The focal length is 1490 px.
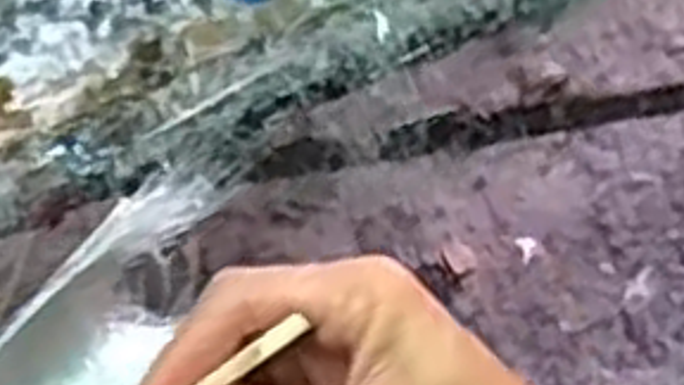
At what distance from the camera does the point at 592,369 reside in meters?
1.52

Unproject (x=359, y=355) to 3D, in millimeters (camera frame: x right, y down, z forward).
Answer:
(5, 45, 410)

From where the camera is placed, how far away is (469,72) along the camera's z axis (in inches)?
66.46

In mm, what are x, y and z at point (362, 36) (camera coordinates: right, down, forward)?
(11, -86, 827)

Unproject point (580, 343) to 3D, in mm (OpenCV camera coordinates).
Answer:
(246, 156, 1534)

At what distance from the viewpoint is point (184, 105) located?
816 millimetres

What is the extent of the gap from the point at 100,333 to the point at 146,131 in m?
0.26

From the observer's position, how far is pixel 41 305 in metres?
0.54

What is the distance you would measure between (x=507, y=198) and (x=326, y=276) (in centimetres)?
118.4

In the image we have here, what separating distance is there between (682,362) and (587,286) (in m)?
0.12

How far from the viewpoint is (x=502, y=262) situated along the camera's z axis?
61.51 inches

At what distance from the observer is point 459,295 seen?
154.4 cm

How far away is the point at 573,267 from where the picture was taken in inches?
61.46

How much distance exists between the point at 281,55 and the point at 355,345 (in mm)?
432

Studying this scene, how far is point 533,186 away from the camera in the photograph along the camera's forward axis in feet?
5.21

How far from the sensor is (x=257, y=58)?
2.710ft
